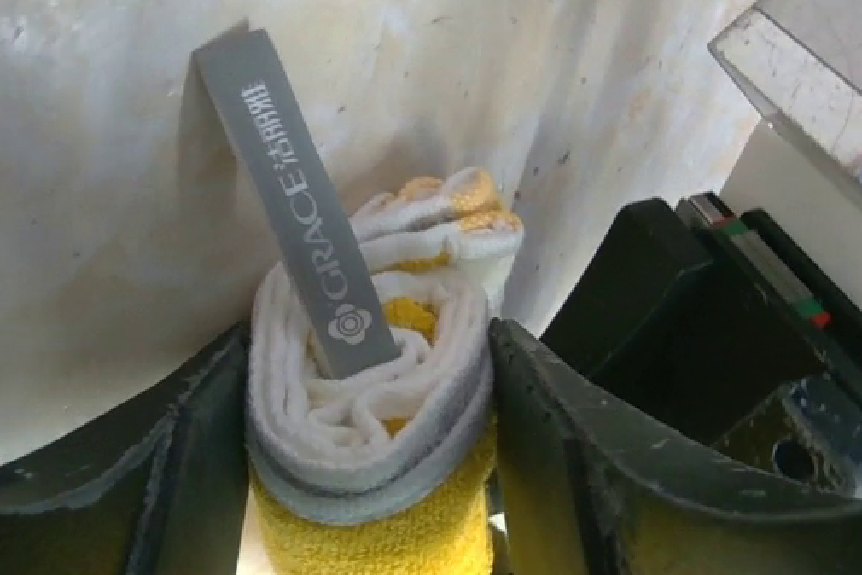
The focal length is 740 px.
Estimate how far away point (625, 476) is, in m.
0.073
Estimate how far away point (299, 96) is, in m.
0.136
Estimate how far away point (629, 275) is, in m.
0.163
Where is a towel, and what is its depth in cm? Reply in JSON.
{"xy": [371, 442], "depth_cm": 11.7}
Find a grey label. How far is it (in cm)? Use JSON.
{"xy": [239, 67], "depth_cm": 12.0}
